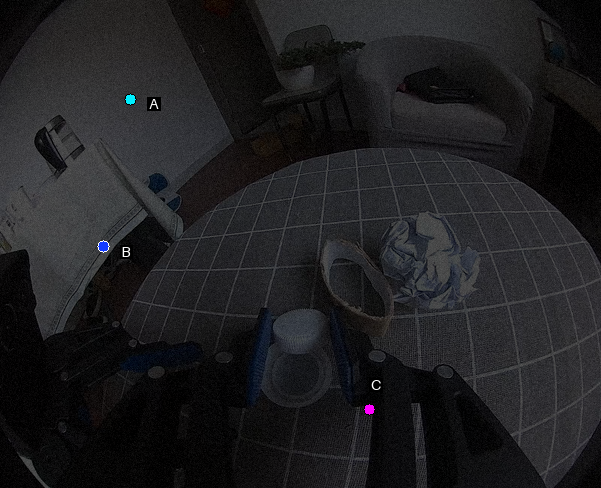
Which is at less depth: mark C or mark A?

Mark C

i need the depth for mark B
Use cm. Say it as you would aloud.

Forty-eight centimetres

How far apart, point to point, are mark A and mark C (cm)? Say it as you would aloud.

Two hundred thirteen centimetres

